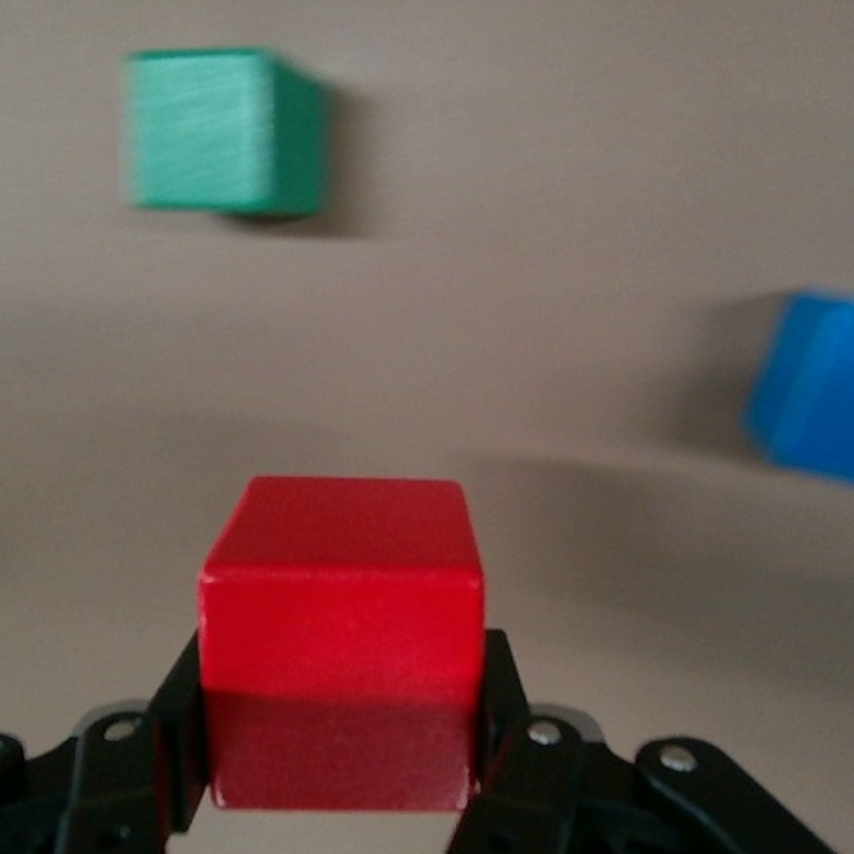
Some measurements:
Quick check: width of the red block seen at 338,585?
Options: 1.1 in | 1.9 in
1.9 in
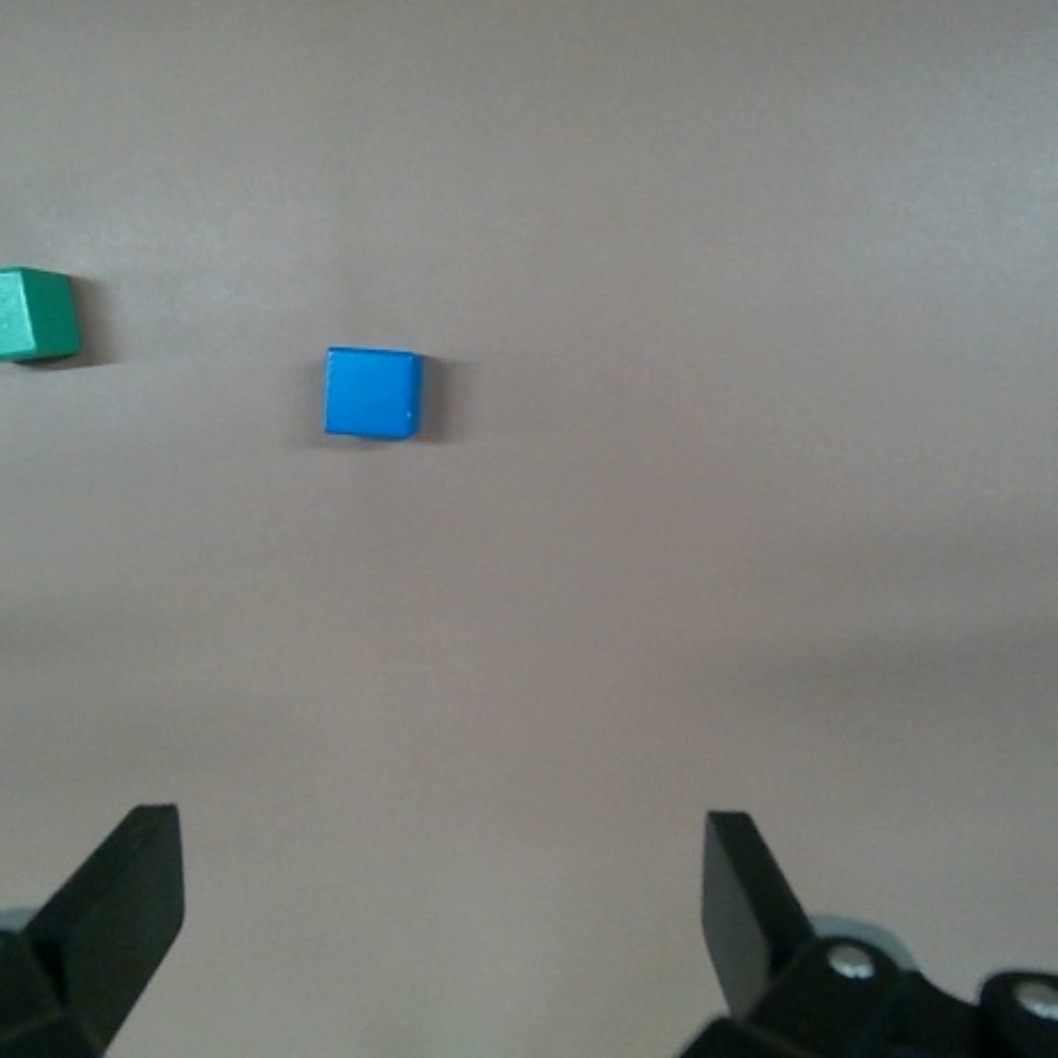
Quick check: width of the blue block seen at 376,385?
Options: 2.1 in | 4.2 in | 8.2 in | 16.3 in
2.1 in
